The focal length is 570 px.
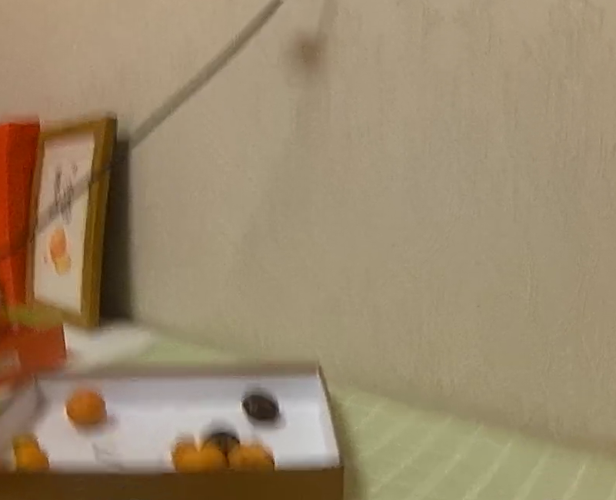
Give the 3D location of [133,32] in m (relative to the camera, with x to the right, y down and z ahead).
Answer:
(-0.286, -0.371, 0.880)

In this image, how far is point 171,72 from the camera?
2.726ft

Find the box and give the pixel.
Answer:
(155, 491)

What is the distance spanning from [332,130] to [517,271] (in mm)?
269

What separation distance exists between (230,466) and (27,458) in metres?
0.18

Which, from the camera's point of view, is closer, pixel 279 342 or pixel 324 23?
pixel 324 23

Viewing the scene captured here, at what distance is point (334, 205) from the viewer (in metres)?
0.68

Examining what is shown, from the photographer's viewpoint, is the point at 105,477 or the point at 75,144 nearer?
the point at 105,477

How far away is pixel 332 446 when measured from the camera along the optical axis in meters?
0.51

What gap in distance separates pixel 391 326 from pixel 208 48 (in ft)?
1.53

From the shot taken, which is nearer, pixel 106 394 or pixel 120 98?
pixel 106 394

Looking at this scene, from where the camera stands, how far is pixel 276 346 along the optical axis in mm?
755

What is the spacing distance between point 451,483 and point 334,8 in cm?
54.2

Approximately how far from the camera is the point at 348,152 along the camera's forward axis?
0.67 meters

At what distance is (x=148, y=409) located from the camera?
58.8 cm

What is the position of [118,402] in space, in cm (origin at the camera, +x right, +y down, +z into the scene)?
(-21.0, 16.1, 59.2)

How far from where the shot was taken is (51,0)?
1.04 metres

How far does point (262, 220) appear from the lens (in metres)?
0.75
